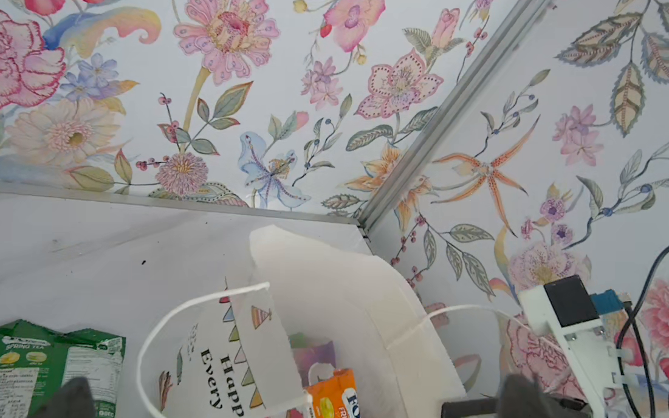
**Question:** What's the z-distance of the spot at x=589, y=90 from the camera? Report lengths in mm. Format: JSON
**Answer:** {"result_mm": 687}

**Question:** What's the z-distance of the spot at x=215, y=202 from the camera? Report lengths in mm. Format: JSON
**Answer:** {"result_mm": 777}

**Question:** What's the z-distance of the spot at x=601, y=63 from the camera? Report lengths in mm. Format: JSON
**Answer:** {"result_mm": 676}

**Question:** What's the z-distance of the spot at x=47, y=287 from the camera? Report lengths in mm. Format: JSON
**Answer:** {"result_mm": 479}

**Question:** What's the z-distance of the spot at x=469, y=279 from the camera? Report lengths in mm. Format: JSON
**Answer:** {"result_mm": 828}

